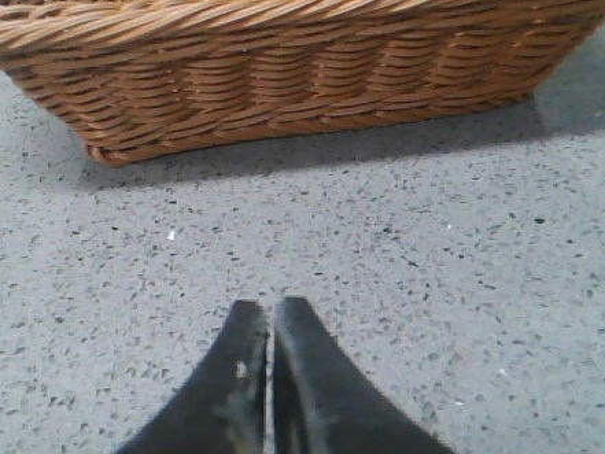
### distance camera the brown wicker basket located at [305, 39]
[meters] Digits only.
0.205

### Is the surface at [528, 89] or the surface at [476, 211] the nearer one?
surface at [476, 211]

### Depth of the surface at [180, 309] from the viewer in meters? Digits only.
0.192

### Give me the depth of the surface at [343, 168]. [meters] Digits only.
0.240

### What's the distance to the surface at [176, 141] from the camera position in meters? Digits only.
0.246

